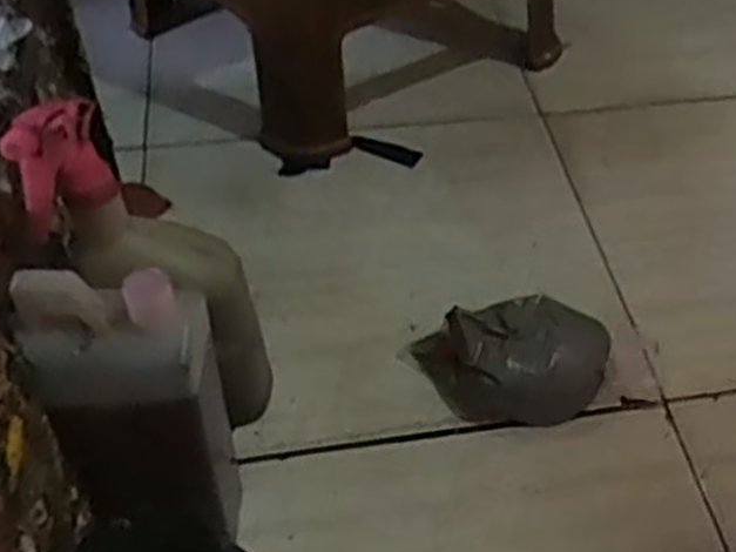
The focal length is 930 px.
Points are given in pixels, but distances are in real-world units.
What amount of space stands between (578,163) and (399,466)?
1.366 ft

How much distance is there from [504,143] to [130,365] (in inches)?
21.40

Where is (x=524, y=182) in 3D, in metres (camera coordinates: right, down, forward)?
(0.154, -0.090, 0.903)

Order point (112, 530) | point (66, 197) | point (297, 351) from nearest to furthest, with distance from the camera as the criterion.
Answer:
point (112, 530)
point (66, 197)
point (297, 351)

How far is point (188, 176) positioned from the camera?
928 mm

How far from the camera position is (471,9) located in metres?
1.099

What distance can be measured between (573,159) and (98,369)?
22.90 inches

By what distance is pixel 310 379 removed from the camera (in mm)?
718

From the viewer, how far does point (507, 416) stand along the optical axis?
67.0 cm

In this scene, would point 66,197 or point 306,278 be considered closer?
point 66,197

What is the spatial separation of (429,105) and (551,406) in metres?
0.433

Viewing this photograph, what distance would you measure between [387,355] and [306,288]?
0.100 metres

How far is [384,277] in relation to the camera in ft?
2.628

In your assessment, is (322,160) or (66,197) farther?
(322,160)

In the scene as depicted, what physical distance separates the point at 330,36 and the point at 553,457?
18.56 inches

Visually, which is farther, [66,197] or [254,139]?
[254,139]

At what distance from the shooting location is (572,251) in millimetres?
839

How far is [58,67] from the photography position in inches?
27.52

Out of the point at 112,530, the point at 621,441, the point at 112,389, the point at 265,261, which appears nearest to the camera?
the point at 112,530

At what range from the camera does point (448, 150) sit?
930 millimetres

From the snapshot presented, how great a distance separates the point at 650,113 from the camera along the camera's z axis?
97.2 centimetres

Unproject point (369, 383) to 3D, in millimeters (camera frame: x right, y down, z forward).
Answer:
(3, 83, 716)

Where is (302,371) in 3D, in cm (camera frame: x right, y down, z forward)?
(-4.8, 7.4, 72.1)
